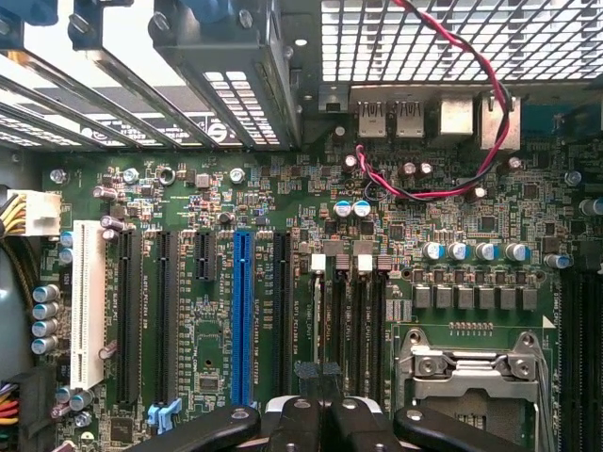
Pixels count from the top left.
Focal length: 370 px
Prompt: Please verify whether the lens is less than 3 inches from the processor socket at <476, 372>. Reply YES or NO.
Response: NO.

Prompt: Please verify whether the lens is less than 10 inches from pixel <138, 433>. Reply YES or NO.
Response: YES.

Prompt: Please verify whether the lens is less than 10 inches from pixel <194, 224>. Reply YES or NO.
Response: YES.

Prompt: Please verify whether the lens is less than 5 inches from pixel <425, 127>. Reply YES or NO.
Response: NO.

Prompt: Please verify whether the lens is less than 5.3 inches from pixel <576, 369>. Reply YES or NO.
Response: NO.

Prompt: Please verify whether the lens is less than 10 inches from pixel <330, 94>. Reply YES or NO.
Response: YES.

Prompt: Give the depth of pixel <120, 134> relative to the camera. (Unit: inches)
Response: 6.8 inches.

